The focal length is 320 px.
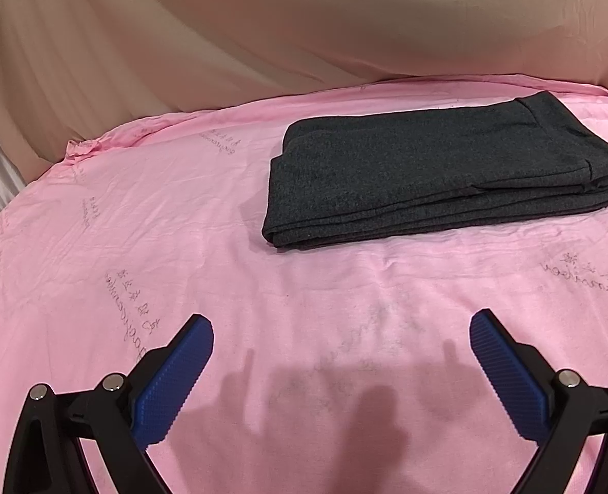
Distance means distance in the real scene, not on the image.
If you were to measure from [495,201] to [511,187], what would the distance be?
1.6cm

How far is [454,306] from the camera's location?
0.160 metres

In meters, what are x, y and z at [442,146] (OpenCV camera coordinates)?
(0.119, -0.086, 0.242)

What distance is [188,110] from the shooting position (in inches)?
18.82

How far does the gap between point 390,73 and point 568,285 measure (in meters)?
0.363

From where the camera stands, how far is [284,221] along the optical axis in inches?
8.10

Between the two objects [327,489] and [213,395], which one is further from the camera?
[213,395]

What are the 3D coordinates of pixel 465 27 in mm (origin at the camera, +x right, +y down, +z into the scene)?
(189, -263, 271)

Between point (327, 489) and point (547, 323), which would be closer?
point (327, 489)

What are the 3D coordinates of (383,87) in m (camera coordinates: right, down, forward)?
(0.110, -0.229, 0.399)

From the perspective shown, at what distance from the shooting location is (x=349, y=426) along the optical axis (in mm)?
126

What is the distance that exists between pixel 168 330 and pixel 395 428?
0.148 meters

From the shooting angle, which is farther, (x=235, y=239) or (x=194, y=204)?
(x=194, y=204)

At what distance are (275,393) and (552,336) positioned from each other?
15.2 cm

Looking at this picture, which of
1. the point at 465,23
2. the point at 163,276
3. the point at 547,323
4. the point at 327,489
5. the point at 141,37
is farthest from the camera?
the point at 141,37

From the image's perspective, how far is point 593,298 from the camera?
13.0 cm

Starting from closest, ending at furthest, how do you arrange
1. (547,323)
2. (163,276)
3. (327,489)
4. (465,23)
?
(327,489)
(547,323)
(163,276)
(465,23)

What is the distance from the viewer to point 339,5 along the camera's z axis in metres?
0.278

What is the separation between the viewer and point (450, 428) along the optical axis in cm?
11.3

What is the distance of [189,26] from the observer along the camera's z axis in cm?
33.6

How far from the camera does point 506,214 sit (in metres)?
0.192

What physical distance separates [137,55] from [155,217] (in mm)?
303

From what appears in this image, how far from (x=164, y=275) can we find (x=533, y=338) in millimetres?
253
